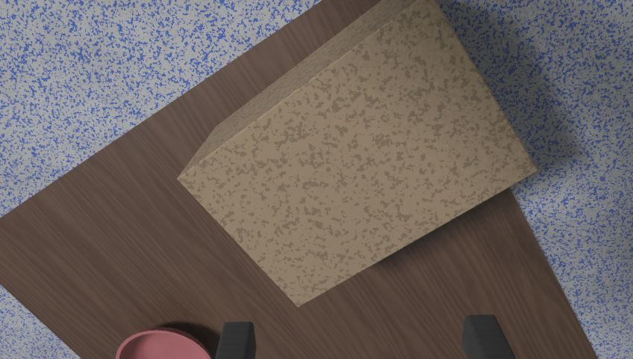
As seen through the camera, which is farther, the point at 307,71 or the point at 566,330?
the point at 566,330

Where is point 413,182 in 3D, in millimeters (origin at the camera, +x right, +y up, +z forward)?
(51, -1, 249)

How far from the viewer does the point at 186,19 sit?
0.306 metres

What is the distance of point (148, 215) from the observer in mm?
369

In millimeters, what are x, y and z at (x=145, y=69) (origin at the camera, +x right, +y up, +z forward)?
(-117, 75, 322)

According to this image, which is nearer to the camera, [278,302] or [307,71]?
[307,71]

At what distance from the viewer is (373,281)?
386mm

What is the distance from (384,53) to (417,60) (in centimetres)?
1.6

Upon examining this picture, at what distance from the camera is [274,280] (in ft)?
0.920

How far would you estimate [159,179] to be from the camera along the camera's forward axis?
35.5 cm

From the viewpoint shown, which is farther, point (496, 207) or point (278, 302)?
point (278, 302)

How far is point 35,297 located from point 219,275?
0.554ft

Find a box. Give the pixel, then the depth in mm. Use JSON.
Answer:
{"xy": [357, 151], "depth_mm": 243}

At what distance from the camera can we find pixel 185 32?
0.310 meters

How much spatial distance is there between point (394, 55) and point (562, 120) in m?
0.168

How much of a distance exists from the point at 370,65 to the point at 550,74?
0.156m

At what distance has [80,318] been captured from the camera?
16.48 inches

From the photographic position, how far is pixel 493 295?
0.386 m
